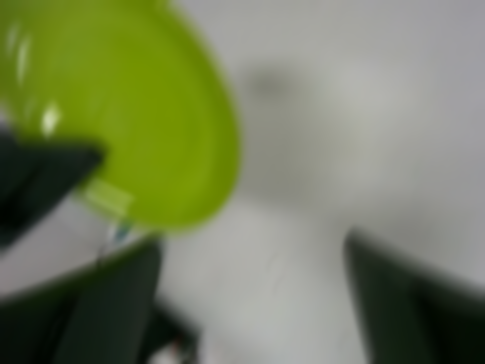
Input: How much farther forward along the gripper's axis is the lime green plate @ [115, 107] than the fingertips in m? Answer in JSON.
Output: {"result_m": 0.080}
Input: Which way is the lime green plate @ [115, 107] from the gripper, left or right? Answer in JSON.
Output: {"result": "left"}
